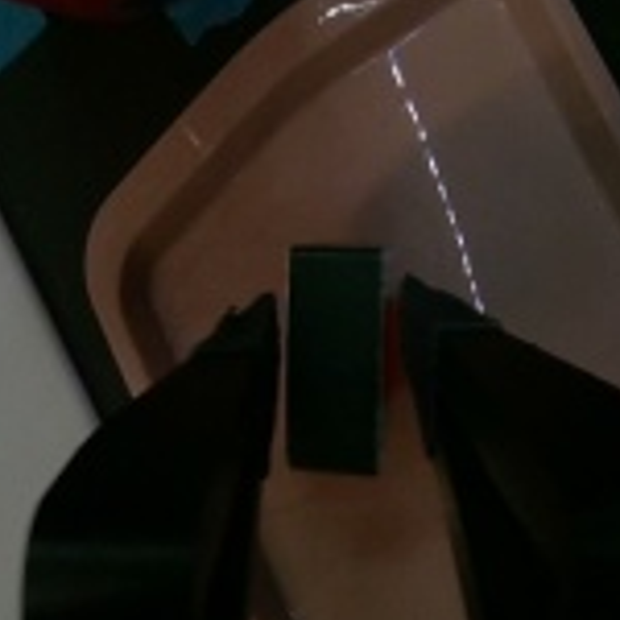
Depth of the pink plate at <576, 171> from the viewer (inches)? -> Roughly 7.1 in
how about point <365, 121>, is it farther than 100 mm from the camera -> Yep
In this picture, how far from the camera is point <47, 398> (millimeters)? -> Roughly 193 mm
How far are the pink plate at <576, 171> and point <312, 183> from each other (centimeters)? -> Roughly 7.5 cm
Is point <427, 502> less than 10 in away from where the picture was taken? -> Yep
